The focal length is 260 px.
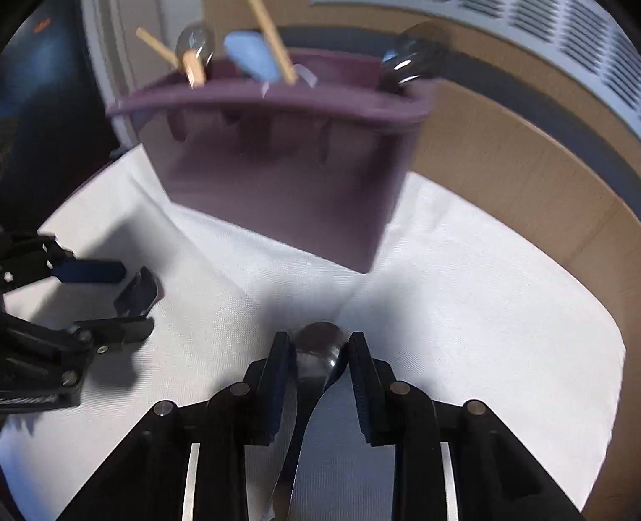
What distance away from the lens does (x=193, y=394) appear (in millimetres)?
116

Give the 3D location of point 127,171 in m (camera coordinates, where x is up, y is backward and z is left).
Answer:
(0.110, -0.235, 0.231)

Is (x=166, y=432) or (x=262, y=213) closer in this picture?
(x=166, y=432)

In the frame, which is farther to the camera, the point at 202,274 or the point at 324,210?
the point at 202,274

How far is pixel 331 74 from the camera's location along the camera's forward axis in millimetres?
133

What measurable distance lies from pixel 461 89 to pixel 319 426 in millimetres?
246

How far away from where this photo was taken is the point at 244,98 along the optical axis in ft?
0.28

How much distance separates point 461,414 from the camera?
0.211 feet

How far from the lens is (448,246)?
0.17 metres

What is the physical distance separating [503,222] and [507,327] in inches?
4.12

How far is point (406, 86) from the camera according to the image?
0.11m

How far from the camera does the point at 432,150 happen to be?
199mm

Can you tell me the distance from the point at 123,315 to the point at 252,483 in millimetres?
134

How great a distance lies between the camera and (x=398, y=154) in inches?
3.33

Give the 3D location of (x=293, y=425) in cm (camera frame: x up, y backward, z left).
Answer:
(-8.1, -10.8, 1.3)

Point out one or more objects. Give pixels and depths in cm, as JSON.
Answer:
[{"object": "metal spoon", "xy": [320, 357], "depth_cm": 11.2}]

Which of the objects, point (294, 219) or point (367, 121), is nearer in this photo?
point (367, 121)

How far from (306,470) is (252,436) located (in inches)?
2.41
